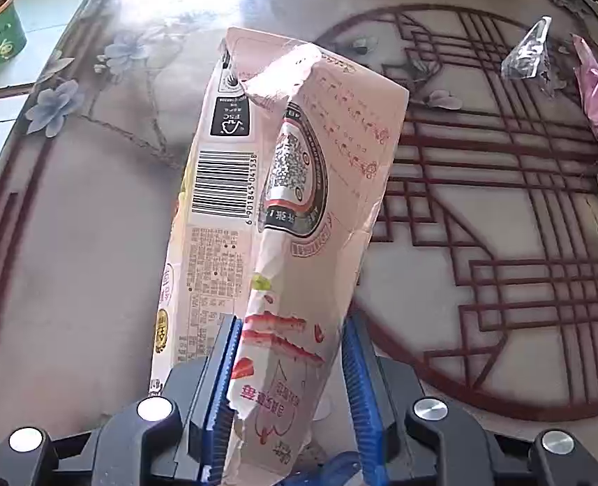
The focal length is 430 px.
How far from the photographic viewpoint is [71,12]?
1582 mm

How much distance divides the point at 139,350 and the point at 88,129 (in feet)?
0.609

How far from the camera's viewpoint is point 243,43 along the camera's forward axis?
0.156 meters

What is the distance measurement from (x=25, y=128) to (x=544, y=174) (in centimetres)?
44.0

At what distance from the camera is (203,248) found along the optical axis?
0.140 metres

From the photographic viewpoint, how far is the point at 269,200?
10.7 centimetres

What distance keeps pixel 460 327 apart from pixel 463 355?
0.017m

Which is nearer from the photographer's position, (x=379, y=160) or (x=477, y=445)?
(x=477, y=445)

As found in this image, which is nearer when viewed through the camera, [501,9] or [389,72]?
[389,72]

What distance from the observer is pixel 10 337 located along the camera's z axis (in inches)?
9.05

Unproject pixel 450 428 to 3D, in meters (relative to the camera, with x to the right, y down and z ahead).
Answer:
(0.029, 0.035, 0.072)

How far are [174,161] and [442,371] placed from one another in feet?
0.748

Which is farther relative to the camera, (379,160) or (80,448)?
(379,160)

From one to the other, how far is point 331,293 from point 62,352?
19.9cm

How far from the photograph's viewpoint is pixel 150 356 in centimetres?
23.3

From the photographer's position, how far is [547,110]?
34.3cm

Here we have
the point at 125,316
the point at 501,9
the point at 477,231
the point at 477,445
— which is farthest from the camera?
the point at 501,9

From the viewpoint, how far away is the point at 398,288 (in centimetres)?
26.0

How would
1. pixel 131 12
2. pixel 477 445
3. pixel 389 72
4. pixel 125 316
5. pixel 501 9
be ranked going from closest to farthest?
pixel 477 445 < pixel 125 316 < pixel 389 72 < pixel 131 12 < pixel 501 9

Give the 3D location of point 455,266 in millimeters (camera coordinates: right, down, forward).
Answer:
(102, 16, 268)

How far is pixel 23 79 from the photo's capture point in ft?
4.501

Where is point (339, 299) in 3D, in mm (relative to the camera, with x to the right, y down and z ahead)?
(11, 16, 119)

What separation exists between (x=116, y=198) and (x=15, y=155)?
0.117 m
